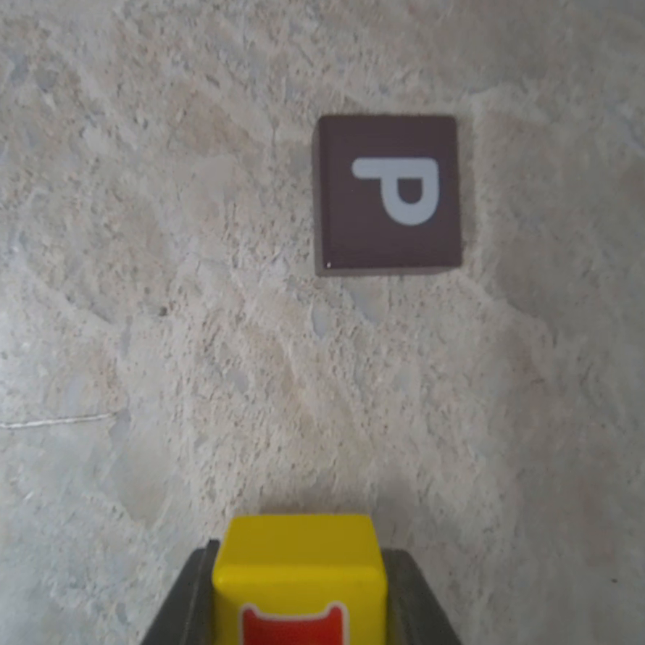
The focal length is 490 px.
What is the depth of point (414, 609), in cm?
7.6
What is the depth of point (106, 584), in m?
0.11
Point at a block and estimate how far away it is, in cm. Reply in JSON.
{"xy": [299, 580], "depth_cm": 7.7}
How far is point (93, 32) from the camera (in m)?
0.12
